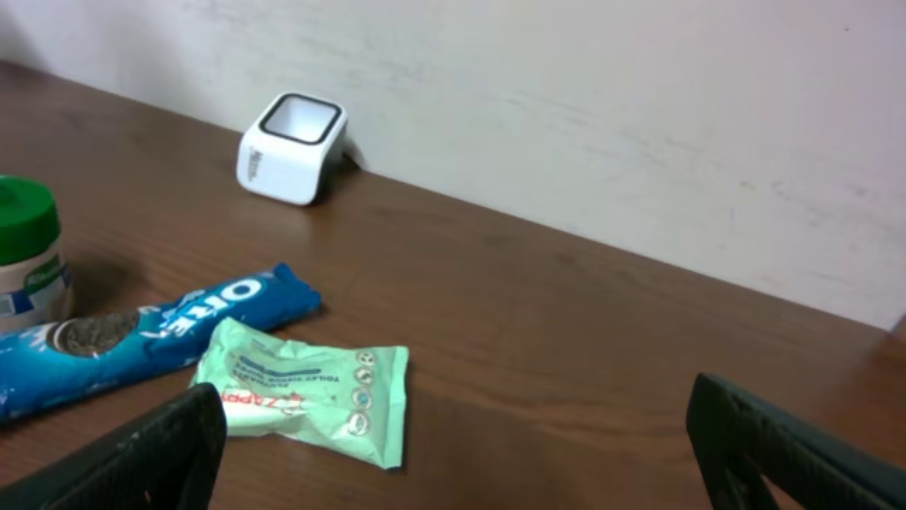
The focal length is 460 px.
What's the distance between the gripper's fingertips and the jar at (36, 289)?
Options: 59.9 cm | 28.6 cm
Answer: 28.6 cm
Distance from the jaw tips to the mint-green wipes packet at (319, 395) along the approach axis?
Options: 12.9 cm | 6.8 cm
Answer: 12.9 cm
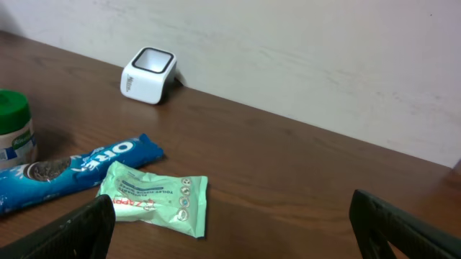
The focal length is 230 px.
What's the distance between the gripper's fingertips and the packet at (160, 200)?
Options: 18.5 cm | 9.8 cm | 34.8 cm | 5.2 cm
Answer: 18.5 cm
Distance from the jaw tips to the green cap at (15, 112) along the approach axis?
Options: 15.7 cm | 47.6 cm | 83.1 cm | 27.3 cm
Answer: 15.7 cm
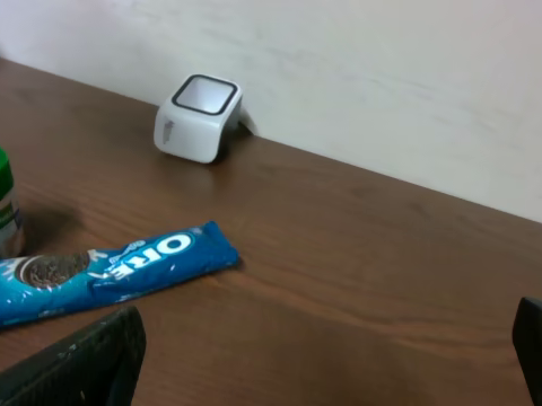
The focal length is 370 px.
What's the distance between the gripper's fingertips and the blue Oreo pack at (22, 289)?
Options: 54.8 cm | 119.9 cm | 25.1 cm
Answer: 25.1 cm
